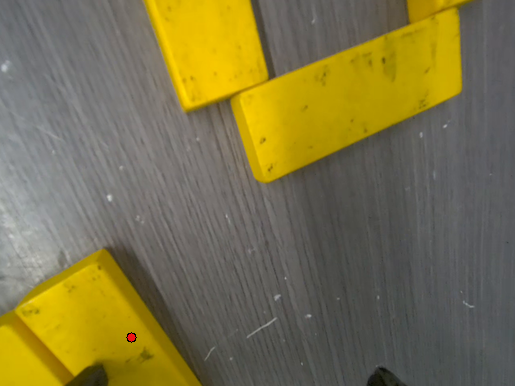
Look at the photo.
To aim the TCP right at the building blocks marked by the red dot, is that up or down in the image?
up
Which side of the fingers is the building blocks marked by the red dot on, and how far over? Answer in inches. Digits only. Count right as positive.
-1.6
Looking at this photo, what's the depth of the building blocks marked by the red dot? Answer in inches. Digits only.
3.7
